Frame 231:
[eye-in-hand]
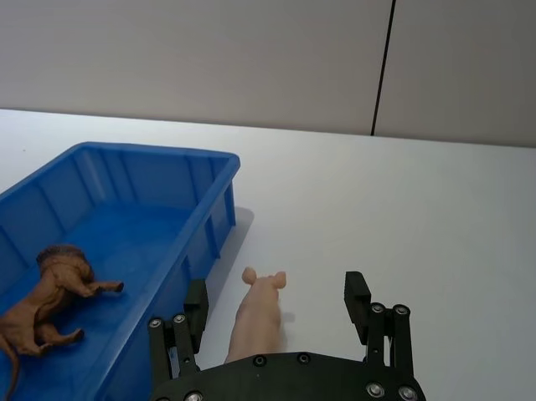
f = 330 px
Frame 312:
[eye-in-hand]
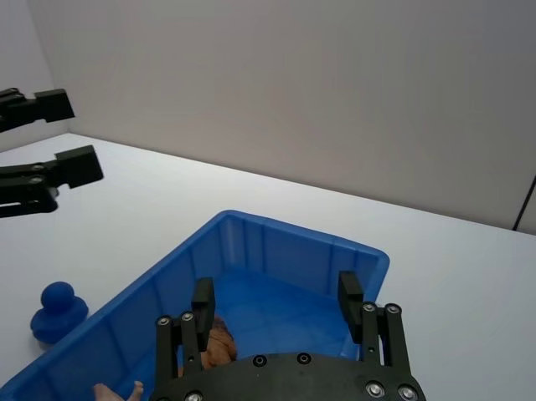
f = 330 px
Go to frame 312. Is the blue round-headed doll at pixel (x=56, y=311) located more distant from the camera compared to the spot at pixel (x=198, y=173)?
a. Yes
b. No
b
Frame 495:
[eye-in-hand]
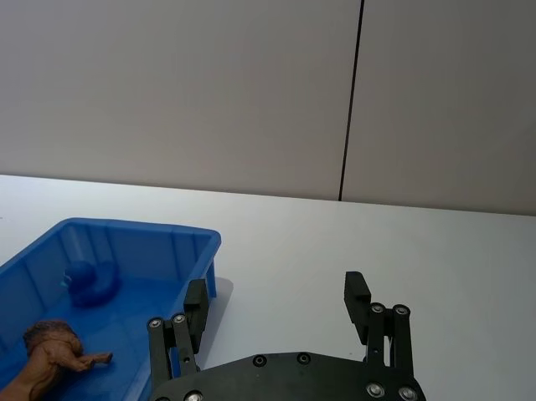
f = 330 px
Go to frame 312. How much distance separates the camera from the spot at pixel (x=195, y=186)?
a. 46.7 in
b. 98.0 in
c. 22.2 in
c
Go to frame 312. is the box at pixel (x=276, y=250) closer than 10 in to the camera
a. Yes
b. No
b
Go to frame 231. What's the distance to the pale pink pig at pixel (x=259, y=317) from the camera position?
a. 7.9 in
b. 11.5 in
a
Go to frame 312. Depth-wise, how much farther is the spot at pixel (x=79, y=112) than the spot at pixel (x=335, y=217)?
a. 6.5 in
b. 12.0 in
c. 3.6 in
b
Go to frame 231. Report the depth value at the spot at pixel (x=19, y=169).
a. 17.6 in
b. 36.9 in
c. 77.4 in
a
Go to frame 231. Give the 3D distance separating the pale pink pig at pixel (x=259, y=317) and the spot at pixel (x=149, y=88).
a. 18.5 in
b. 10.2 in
a
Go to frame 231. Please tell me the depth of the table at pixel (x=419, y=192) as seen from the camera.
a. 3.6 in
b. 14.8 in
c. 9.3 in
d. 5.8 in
b
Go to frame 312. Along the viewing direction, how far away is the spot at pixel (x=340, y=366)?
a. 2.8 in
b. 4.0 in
b
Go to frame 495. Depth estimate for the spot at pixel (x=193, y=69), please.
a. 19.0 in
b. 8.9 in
a
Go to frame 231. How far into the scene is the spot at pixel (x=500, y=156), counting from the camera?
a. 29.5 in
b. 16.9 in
b
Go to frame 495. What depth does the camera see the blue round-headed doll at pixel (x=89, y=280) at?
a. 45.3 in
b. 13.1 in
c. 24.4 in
b
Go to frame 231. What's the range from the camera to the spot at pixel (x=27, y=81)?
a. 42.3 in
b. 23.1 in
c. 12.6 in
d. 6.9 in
b
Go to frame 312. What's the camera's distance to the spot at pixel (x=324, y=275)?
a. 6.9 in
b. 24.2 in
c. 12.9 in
c
